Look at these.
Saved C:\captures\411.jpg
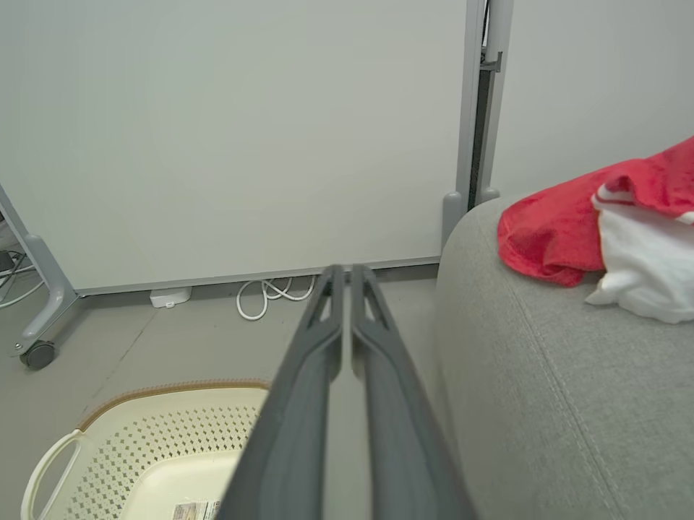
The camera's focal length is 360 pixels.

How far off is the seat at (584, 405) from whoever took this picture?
~22.3 cm

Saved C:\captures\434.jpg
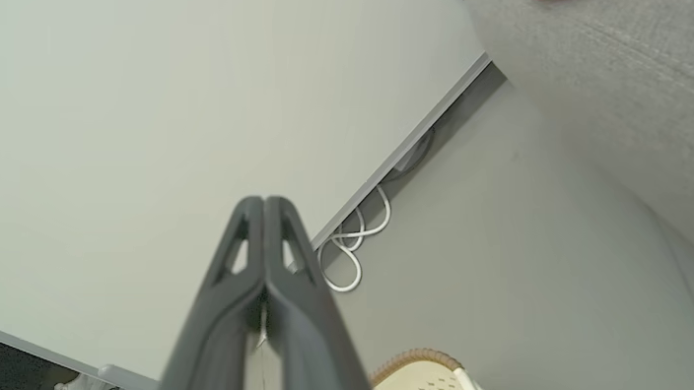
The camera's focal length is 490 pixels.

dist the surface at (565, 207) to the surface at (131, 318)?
~75.2 cm

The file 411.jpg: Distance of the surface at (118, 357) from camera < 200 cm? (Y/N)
Y

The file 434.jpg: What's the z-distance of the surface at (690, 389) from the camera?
~47.2 cm

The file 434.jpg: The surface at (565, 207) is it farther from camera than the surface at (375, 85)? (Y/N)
N

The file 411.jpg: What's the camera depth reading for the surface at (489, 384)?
~31.1 cm

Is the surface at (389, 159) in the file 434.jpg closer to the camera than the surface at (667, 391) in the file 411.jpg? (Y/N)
N

